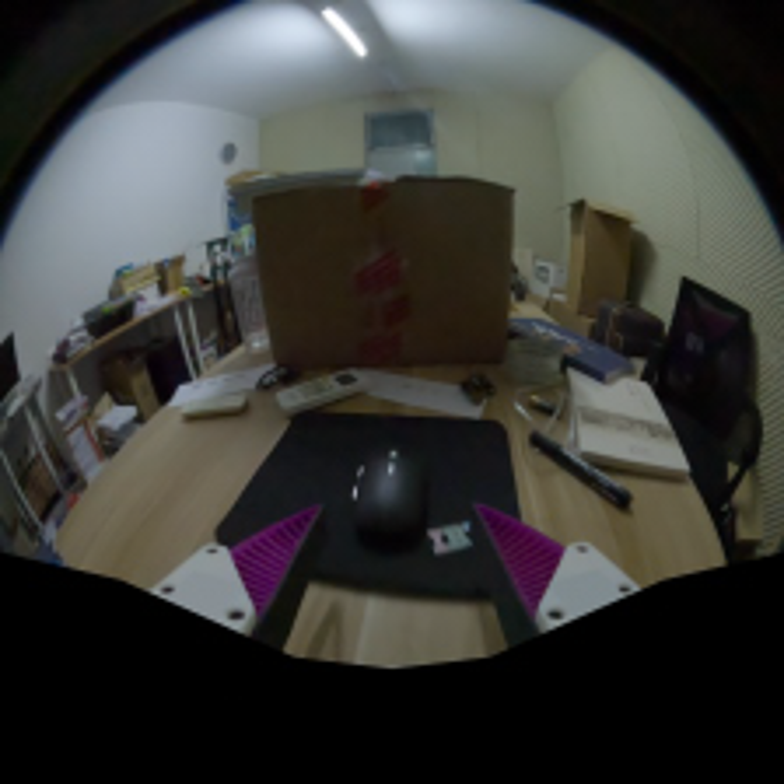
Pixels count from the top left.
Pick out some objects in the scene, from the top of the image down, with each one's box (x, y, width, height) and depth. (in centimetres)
1. cardboard box: [252, 178, 262, 193], 44.1 cm
2. cardboard box: [567, 200, 67, 118], 145.3 cm
3. clear plastic bottle: [228, 234, 42, 120], 53.5 cm
4. cardboard box: [154, 256, 32, 38], 185.8 cm
5. cardboard box: [546, 290, 49, 46], 218.1 cm
6. white paper sheet: [168, 364, 105, 42], 49.6 cm
7. white book: [567, 368, 123, 108], 31.0 cm
8. white remote control: [276, 371, 95, 45], 43.1 cm
9. white paper sheet: [364, 371, 119, 49], 43.1 cm
10. black mouse pad: [217, 413, 301, 213], 30.6 cm
11. black marker pen: [528, 430, 106, 78], 22.3 cm
12. black computer mouse: [354, 448, 73, 105], 22.5 cm

